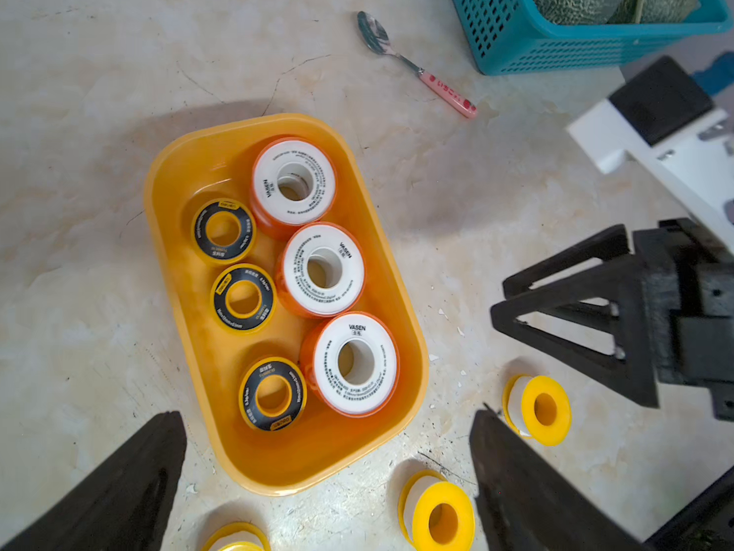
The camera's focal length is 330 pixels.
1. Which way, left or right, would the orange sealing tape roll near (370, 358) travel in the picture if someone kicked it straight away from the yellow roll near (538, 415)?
Left.
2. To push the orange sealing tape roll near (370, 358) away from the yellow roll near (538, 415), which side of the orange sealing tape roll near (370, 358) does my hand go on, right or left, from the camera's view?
Right.
